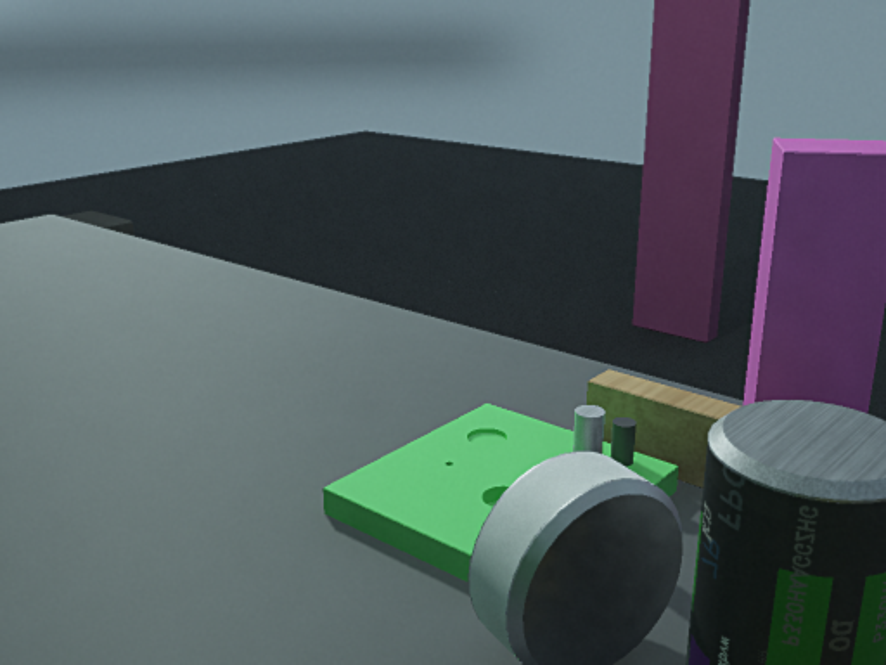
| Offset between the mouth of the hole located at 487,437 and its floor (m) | 0.003 metres |
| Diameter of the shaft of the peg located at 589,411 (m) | 0.014 metres |
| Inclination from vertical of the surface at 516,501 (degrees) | 52° |
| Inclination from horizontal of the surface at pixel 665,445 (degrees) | 90° |
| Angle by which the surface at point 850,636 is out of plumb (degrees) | 0° |
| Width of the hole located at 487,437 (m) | 0.023 metres |
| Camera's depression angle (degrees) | 20° |
